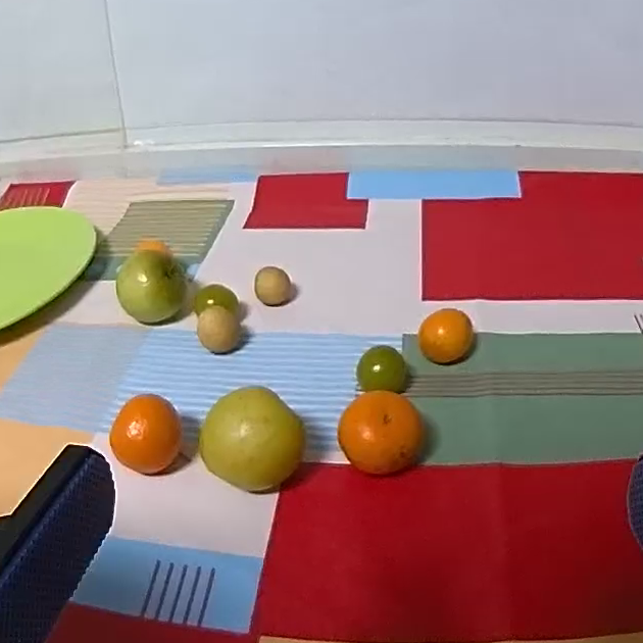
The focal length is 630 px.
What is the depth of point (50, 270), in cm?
46.5
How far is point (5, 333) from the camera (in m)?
0.41
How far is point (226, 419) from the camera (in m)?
0.28
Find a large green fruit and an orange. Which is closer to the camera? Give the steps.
Large green fruit: pixel (148, 281), depth ≈ 39.6 cm
Orange: pixel (381, 433), depth ≈ 28.8 cm
Depths: 28.8 < 39.6
Closer to the camera: orange
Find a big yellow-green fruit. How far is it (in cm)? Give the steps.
Location: (250, 442)
Endpoints: (212, 408), (293, 473)
Size in the image = √((293 - 212)² + (473 - 408)²) = 104 px
Actual size ≈ 4.8 cm
Depth = focal length × actual size / size in the image = 630 × 4.8 / 104 = 29.1 cm
